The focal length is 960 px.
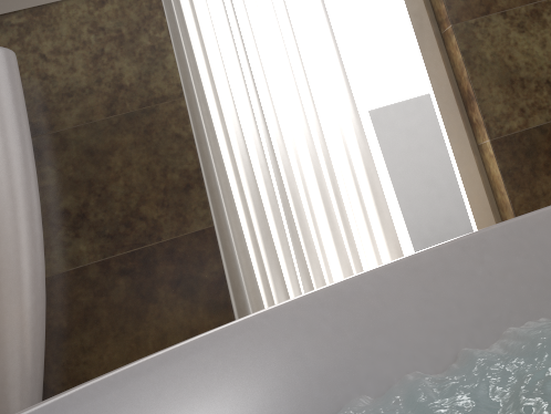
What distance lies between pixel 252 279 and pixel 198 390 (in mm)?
1548

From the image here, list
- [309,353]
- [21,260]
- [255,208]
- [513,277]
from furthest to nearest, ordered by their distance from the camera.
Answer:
[255,208], [21,260], [513,277], [309,353]

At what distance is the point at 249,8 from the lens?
2.75m

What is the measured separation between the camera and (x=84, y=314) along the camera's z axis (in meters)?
2.67

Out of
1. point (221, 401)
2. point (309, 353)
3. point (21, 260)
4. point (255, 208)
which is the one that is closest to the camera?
point (221, 401)

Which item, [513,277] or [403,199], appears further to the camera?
[403,199]

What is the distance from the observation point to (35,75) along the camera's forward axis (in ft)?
8.81

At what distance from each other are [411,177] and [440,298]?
414cm

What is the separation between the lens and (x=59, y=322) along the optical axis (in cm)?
266

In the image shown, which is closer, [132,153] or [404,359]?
[404,359]

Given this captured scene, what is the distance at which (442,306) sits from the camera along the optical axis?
131cm

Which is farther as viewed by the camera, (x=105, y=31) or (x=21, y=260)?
(x=105, y=31)

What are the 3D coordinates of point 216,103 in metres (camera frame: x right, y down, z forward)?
(-0.17, -0.28, 2.69)

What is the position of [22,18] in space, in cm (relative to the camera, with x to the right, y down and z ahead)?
(-70, -52, 269)

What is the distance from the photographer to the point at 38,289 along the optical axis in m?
2.40

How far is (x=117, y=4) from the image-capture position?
272 cm

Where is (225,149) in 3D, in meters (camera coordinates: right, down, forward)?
(-0.14, -0.16, 2.69)

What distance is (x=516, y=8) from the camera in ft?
9.32

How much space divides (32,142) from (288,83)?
0.70 meters

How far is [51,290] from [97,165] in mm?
327

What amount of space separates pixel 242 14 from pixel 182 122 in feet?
1.12

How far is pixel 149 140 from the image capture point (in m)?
2.71

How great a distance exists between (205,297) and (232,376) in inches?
61.8
